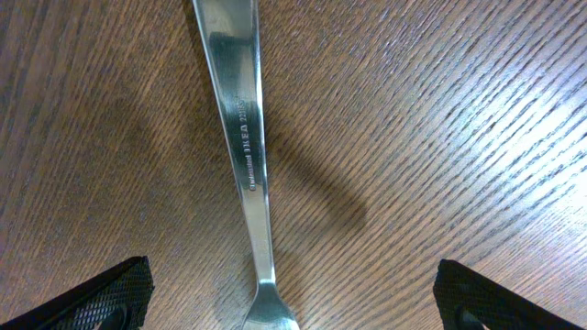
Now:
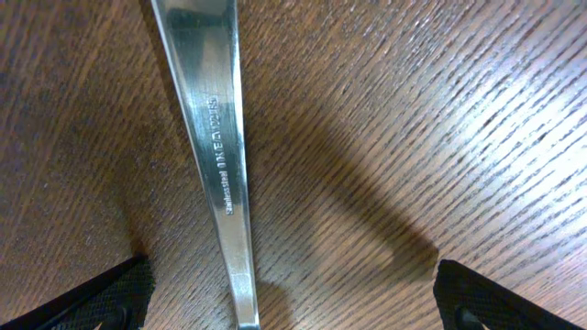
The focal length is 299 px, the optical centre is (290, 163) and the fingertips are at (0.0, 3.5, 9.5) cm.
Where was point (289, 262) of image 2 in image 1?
[299, 233]
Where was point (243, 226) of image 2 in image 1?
[263, 201]
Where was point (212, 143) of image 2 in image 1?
[240, 134]
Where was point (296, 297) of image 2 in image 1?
[306, 264]
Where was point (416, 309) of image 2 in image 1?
[406, 275]
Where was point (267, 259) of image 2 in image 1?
[281, 231]
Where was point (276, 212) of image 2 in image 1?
[288, 190]
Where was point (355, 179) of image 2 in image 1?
[349, 161]
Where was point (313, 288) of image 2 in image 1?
[319, 255]
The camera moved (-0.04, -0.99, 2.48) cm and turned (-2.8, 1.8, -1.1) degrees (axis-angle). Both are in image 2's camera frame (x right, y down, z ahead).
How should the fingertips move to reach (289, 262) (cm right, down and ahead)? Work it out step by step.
In image 1: (299, 233)
Lens distortion: small
With the camera's turn undone = (299, 233) rotated by (2.8, -1.8, 1.1) degrees = (288, 218)
Disparity in y = 218 - 262 = -44 px
Pixels from centre = 218 - 163 = 55 px
Depth = (focal length * move down - pixels from centre * move ahead) / disparity = (299 * (-0.99) - 55 * 2.48) / (-44) = (-296.01 - 136.4) / (-44) = -432.41 / (-44) = 9.8 cm
Right of the camera = (x - centre x) * depth / focal length = (289 - 290) * 9.8 / 299 = 0.0 cm
Down from the camera = (y - centre y) * depth / focal length = (262 - 163) * 9.8 / 299 = 3.2 cm
From the fingertips = (right, down, depth) - fingertips = (0.0, 3.2, 9.8) - (0.0, 3.5, 9.5) = (0.0, -0.3, 0.3) cm
Between the fingers? yes
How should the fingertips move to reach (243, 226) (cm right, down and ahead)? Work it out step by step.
In image 1: (263, 201)
Lens distortion: small
With the camera's turn undone = (263, 201) rotated by (2.8, -1.8, 1.1) degrees = (253, 186)
Disparity in y = 186 - 226 = -40 px
Pixels from centre = 186 - 163 = 23 px
Depth = (focal length * move down - pixels from centre * move ahead) / disparity = (299 * (-0.99) - 23 * 2.48) / (-40) = (-296.01 - 57.04) / (-40) = -353.05 / (-40) = 8.8 cm
Right of the camera = (x - centre x) * depth / focal length = (243 - 290) * 8.8 / 299 = -1.4 cm
Down from the camera = (y - centre y) * depth / focal length = (226 - 163) * 8.8 / 299 = 1.9 cm
From the fingertips = (right, down, depth) - fingertips = (-1.4, 1.9, 8.8) - (0.0, 3.5, 9.5) = (-1.4, -1.6, -0.7) cm
Between the fingers? maybe
